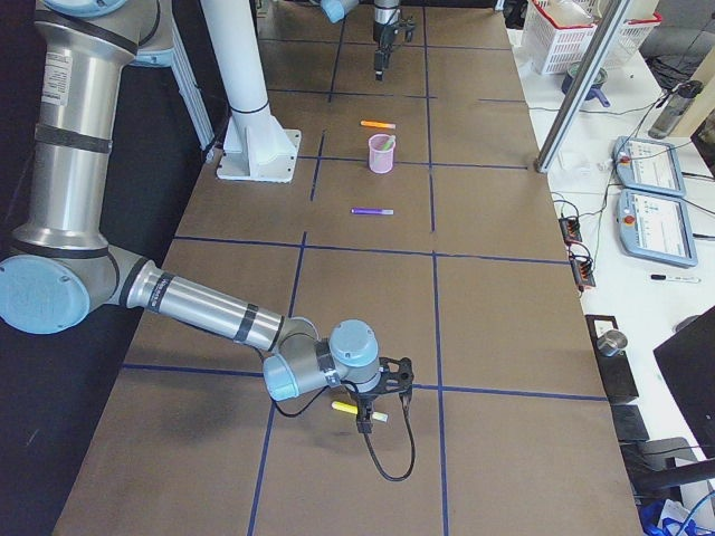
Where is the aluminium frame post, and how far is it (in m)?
(573, 109), 1.233 m
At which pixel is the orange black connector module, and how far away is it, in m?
(570, 227), 1.385 m
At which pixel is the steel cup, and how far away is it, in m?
(611, 342), 1.082 m
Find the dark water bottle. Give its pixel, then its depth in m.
(684, 92), 1.570 m
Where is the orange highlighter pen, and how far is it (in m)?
(369, 123), 1.584 m
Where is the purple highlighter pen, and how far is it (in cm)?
(375, 211), 132.9 cm
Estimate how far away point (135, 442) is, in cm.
93.6
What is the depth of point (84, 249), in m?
0.58
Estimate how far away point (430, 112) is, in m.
1.64
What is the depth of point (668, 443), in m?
1.02
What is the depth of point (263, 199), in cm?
136.5
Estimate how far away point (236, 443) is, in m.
0.93
